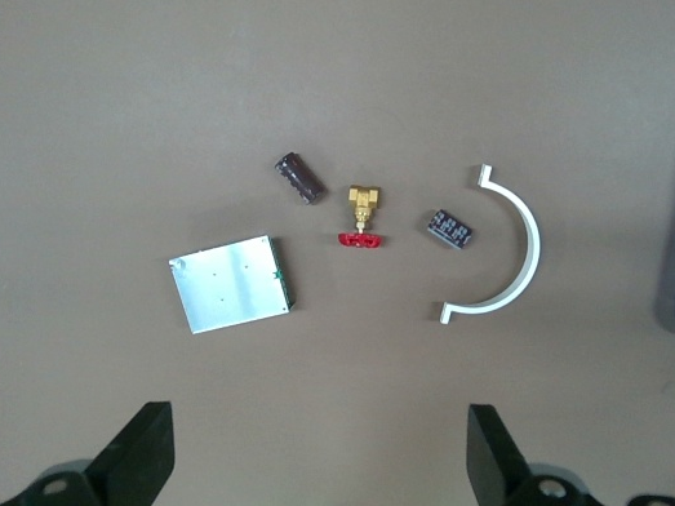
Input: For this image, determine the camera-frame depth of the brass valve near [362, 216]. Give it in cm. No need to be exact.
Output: About 60 centimeters
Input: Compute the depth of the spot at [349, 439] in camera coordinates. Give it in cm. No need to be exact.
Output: About 68 centimeters
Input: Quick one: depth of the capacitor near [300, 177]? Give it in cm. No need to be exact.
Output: About 60 centimeters
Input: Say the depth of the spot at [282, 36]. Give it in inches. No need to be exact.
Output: About 23 inches
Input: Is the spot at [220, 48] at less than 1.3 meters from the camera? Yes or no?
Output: Yes
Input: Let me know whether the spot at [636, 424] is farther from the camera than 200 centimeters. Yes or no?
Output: No
